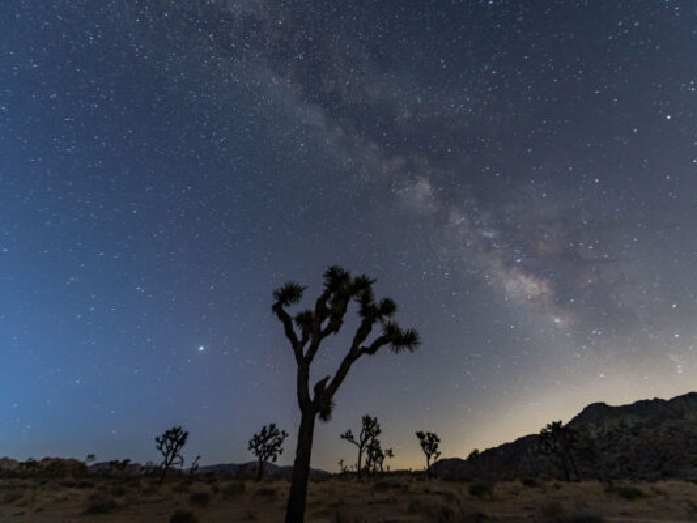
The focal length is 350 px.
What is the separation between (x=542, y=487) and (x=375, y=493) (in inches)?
464

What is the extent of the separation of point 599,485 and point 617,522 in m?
24.3

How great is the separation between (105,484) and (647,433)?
77866 mm

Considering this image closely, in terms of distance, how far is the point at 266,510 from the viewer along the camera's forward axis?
1447 cm

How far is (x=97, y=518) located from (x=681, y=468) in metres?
60.4

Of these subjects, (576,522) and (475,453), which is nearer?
(576,522)

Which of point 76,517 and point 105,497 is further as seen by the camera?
point 105,497

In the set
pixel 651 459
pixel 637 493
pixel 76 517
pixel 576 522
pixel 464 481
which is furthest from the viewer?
pixel 651 459

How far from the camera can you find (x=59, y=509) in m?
15.9

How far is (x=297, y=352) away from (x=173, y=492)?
16900mm

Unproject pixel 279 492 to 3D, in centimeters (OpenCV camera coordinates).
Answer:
(-391, 1341, 1989)

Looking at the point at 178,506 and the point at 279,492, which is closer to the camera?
the point at 178,506

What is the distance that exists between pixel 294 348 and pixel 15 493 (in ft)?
72.3

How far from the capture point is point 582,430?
252 ft

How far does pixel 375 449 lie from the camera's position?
153ft

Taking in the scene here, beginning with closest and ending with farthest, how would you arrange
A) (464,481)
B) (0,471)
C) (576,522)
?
(576,522), (464,481), (0,471)

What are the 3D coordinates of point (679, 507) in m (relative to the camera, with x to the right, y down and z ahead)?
(13.17, 9.97, 13.26)

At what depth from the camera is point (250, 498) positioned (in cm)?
1809

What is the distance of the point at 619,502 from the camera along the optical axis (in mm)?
15153

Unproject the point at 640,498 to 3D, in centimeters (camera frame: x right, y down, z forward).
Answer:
(1377, 1139, 1580)

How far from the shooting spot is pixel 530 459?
74.9 m

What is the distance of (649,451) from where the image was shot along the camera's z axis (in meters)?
50.2

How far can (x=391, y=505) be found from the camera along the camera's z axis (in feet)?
50.1
